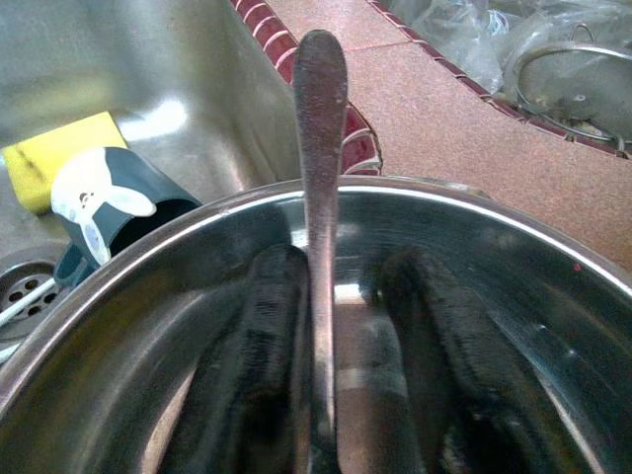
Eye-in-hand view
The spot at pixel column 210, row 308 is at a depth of 0.11 m.
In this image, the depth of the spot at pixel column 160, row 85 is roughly 0.36 m.
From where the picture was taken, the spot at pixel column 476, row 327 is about 0.07 m away.
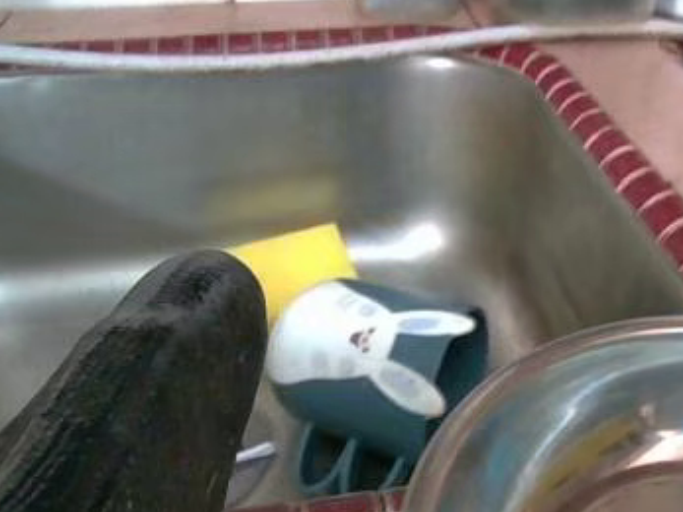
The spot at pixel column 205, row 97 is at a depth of 0.46 m.
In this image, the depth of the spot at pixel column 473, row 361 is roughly 0.40 m.
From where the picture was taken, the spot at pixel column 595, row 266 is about 0.35 m away.
